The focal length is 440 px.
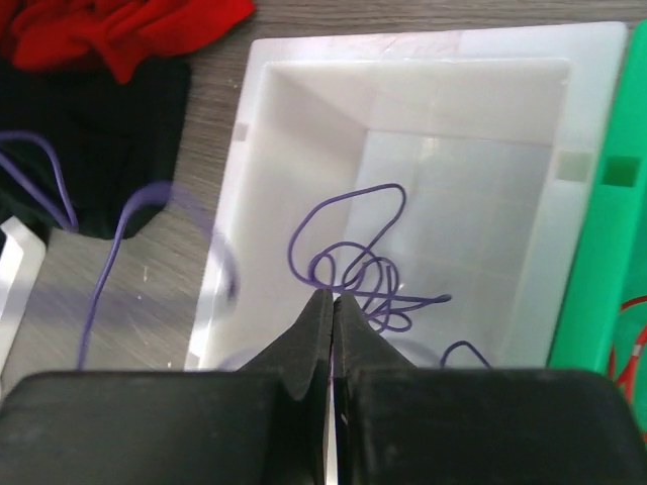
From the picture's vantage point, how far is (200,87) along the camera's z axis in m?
0.298

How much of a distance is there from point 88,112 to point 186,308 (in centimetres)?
17.5

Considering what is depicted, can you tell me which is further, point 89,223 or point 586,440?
point 89,223

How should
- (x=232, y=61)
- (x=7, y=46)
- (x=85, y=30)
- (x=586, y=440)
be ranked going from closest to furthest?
(x=586, y=440) → (x=232, y=61) → (x=85, y=30) → (x=7, y=46)

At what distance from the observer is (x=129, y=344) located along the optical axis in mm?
320

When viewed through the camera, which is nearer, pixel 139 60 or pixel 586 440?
pixel 586 440

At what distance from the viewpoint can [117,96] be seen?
330 mm

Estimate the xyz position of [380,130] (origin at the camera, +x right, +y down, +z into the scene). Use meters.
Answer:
(0.028, -0.055, 0.214)

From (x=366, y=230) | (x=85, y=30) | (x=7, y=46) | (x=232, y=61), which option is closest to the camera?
(x=366, y=230)

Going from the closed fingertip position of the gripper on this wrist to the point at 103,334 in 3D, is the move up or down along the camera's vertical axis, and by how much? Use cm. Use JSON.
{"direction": "down", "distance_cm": 5.1}

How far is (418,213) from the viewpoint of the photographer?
0.663 ft

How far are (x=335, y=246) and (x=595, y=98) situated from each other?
0.125 m

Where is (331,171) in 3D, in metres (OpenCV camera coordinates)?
(0.004, -0.033, 0.203)

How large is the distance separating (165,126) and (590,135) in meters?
0.269

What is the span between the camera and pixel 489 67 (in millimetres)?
116

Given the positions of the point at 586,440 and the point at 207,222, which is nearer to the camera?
the point at 586,440

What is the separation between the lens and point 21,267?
1.263 ft

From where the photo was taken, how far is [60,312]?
0.375 m

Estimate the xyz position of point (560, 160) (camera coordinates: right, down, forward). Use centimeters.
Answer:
(5.7, -2.0, 10.3)

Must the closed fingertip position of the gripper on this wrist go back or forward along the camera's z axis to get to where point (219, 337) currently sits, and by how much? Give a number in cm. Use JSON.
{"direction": "forward", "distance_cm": 1.9}

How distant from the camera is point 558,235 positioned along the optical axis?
0.102m

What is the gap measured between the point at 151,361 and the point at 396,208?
208mm

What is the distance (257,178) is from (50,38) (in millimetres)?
295

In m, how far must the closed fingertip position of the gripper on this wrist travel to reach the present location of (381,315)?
0.064

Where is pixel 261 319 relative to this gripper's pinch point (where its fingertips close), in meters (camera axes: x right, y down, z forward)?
(-0.029, 0.013, 0.036)

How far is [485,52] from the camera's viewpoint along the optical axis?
0.381 feet

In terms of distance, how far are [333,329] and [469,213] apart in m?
0.110
